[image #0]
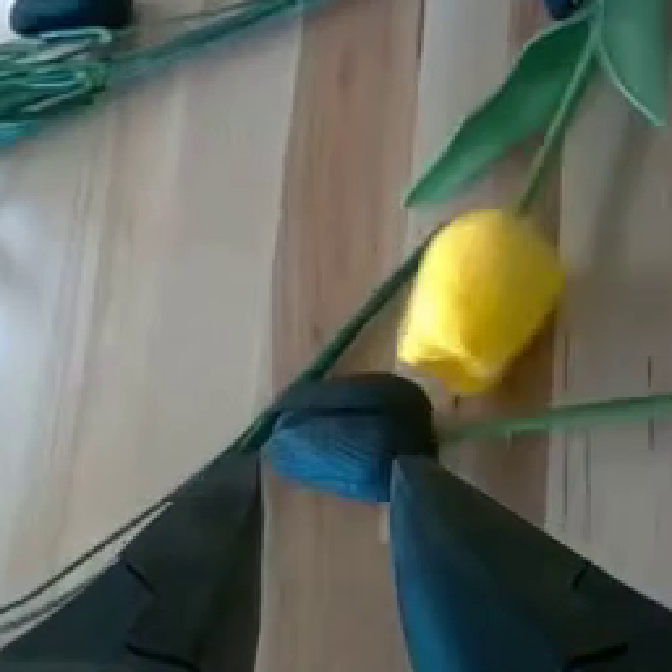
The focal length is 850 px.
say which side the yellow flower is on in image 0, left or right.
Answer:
right
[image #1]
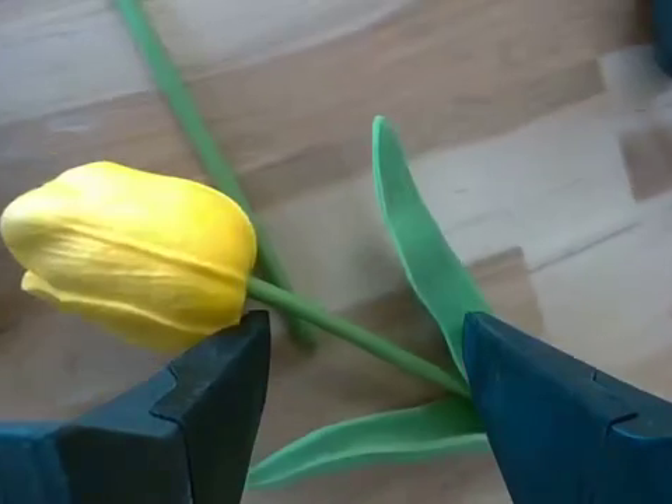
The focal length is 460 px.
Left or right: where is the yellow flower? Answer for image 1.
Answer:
left
